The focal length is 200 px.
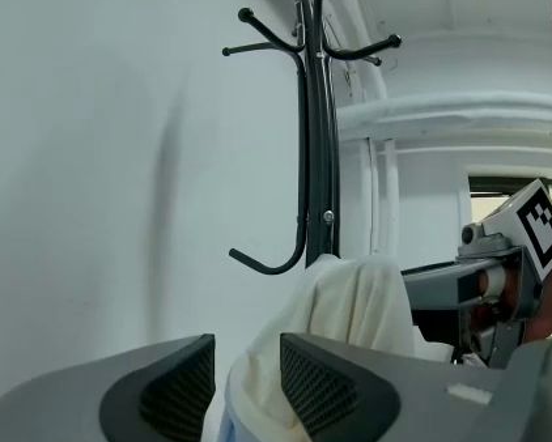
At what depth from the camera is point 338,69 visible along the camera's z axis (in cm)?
167.4

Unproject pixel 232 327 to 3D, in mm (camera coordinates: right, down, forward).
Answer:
(-159, 408, 676)

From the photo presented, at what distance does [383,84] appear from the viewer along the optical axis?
1.218 metres

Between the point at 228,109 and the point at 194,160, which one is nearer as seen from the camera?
the point at 194,160

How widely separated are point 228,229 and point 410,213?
1.528m

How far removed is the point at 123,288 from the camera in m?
0.357

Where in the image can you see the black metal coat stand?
(317, 106)

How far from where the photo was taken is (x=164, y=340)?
1.421 ft

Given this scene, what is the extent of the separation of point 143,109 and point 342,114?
1327 mm

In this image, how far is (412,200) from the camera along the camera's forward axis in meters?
1.514

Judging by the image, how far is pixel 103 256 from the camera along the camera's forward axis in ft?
1.069

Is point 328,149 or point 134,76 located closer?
point 328,149

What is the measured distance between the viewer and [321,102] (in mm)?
266

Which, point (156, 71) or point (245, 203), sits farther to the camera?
point (245, 203)

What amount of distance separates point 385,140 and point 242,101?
1223 mm

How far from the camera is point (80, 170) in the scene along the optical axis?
0.285 metres

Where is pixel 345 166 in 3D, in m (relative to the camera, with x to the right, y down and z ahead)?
(0.659, -0.509, 1.828)

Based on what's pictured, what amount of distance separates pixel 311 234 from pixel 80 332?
0.504 meters
